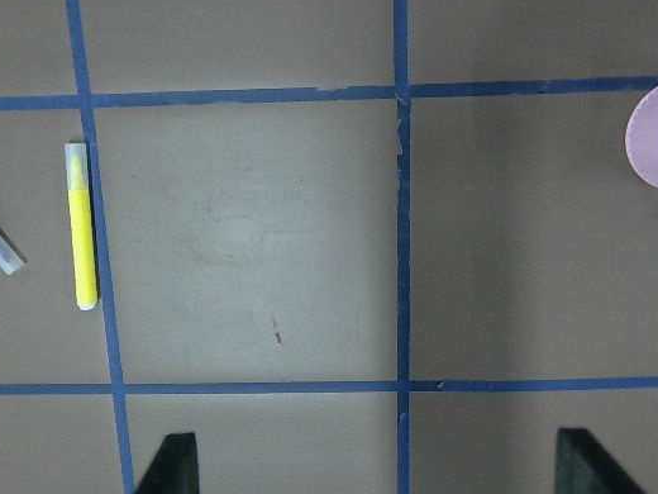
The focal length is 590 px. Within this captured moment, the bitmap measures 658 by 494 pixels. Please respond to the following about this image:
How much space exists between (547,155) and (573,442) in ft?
1.13

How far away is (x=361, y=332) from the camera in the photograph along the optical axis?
483 millimetres

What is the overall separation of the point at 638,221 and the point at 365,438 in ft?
0.93

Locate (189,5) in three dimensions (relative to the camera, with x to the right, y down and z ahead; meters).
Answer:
(-0.102, -0.176, 0.424)

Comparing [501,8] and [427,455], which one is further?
[427,455]

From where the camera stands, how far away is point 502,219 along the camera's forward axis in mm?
456

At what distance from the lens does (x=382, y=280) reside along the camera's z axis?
47.1cm

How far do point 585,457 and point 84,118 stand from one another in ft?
1.40

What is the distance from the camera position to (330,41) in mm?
427

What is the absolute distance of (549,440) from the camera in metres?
0.50

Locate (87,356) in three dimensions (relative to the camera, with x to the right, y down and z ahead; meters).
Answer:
(-0.203, 0.092, 0.496)

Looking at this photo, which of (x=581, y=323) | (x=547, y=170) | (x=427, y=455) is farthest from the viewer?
(x=427, y=455)

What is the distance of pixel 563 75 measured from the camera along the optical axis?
0.43 meters

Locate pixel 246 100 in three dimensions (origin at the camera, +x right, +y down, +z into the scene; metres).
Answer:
(-0.063, -0.110, 0.440)

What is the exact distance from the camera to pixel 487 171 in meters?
0.45

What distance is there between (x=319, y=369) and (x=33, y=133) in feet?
0.96

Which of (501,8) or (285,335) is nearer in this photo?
(501,8)

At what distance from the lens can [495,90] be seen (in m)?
0.43

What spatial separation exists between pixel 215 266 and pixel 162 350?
3.44 inches

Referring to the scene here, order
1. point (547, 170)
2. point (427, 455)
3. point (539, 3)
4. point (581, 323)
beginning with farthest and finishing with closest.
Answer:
point (427, 455) > point (581, 323) > point (547, 170) > point (539, 3)

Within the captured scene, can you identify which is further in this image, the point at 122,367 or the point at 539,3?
the point at 122,367

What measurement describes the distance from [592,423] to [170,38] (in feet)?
1.50

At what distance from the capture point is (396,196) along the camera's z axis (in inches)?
17.88
